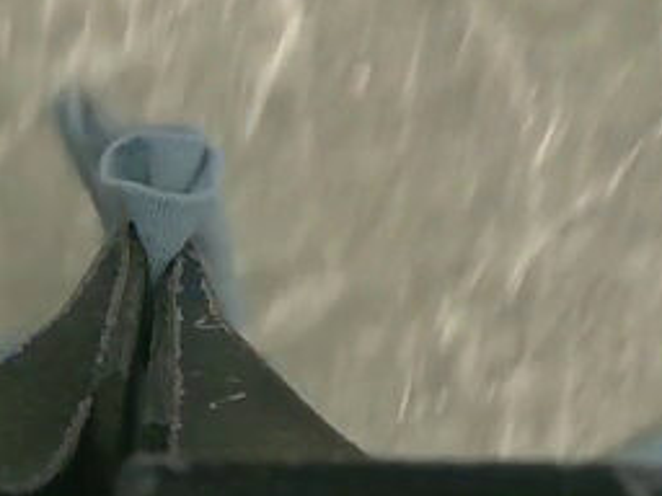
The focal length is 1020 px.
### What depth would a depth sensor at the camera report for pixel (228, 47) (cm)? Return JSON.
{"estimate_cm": 47.7}

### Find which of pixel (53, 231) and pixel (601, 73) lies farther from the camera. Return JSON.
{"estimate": "pixel (601, 73)"}

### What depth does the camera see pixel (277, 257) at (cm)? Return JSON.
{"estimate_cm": 46.0}

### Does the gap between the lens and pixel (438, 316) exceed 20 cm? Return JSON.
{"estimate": true}

